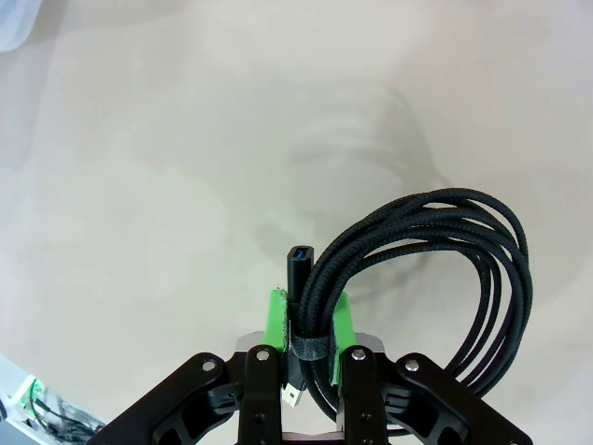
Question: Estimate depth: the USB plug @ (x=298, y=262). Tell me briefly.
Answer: The USB plug @ (x=298, y=262) sits about 0.136 meters away.

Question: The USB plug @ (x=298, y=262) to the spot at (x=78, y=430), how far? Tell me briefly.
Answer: About 0.688 meters, straight-line.

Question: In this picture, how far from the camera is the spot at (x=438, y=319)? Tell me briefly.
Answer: 0.220 meters, roughly.

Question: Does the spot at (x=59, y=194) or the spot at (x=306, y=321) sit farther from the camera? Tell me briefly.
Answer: the spot at (x=59, y=194)

